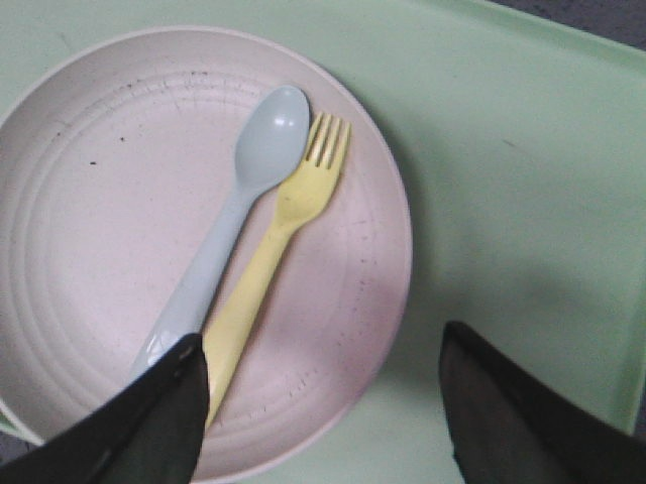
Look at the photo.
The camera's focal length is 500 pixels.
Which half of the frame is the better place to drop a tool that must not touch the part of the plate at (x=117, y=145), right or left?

right

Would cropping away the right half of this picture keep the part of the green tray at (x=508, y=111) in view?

no

